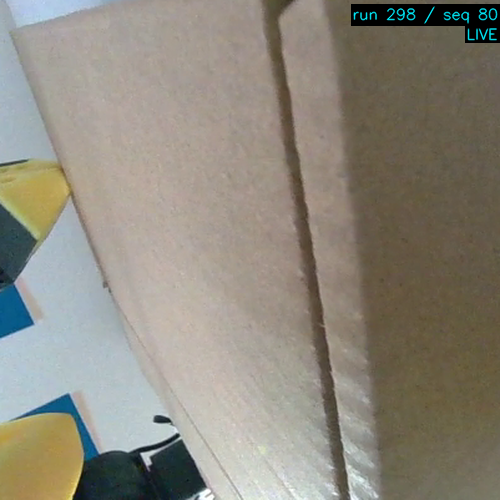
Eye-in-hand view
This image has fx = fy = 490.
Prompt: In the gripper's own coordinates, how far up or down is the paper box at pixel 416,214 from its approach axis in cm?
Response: 5 up

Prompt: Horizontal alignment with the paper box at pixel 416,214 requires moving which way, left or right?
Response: right

